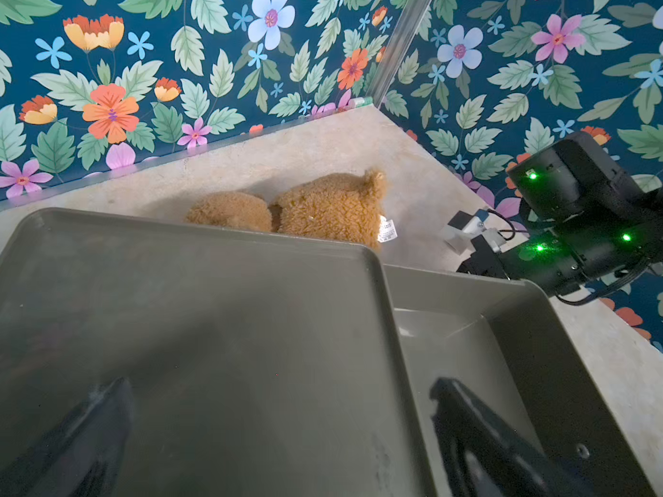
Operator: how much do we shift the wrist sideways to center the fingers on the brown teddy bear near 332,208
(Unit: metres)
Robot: Just about 0.048 metres right.
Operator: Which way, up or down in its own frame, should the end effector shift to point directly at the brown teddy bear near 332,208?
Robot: It's down in the gripper's frame.
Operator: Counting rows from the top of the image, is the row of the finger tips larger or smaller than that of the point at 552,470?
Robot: The row number is smaller for the finger tips.
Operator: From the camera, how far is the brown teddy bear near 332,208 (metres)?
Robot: I'd estimate 0.345 metres.
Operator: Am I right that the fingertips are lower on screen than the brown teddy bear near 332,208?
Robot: Yes.
